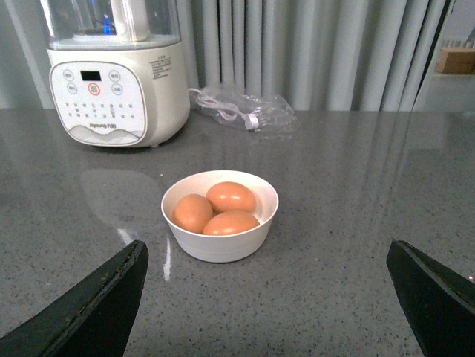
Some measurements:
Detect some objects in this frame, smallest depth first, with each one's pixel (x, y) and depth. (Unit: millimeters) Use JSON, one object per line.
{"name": "white bowl", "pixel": [230, 248], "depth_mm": 271}
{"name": "brown egg", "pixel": [234, 222], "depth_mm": 279}
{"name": "brown egg", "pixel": [191, 213], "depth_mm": 297}
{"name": "brown egg", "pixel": [224, 196], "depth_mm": 326}
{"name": "white kitchen appliance", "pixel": [118, 76], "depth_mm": 434}
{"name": "white power cable", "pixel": [228, 111], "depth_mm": 642}
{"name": "clear plastic bag", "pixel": [228, 105], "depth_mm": 648}
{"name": "gray curtain", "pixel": [365, 55], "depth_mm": 677}

